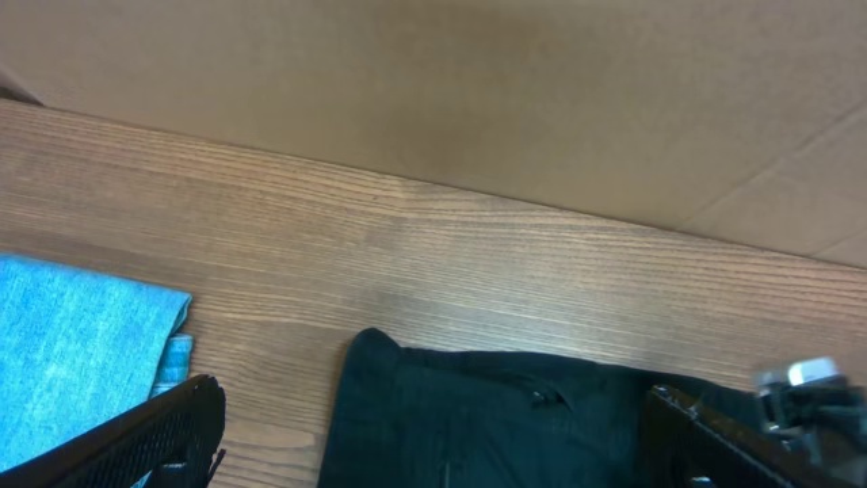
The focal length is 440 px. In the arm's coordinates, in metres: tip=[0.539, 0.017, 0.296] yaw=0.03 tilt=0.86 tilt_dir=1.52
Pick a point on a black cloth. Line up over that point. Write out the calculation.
Black cloth: pixel (453, 419)
Where the gripper would land: (398, 424)
Offset right in the picture ≈ 0.045 m
Offset up in the picture ≈ 0.004 m
Picture right, in the arm's axes = (cos(yaw), sin(yaw)) = (cos(0.03), sin(0.03)) = (1.000, 0.030)
Picture up, in the arm's axes = (-sin(yaw), cos(yaw)) = (-0.030, 1.000)
Move = offset right × picture right + offset up × picture up = 0.045 × (1.000, 0.030) + 0.004 × (-0.030, 1.000) = (0.045, 0.005) m
New position = tip + move = (0.539, 0.017) + (0.045, 0.005) = (0.584, 0.022) m
Distance to move = √(0.045² + 0.005²) = 0.045 m
Lined up before moving (within 0.02 m)? 0.045 ≥ 0.02, so no
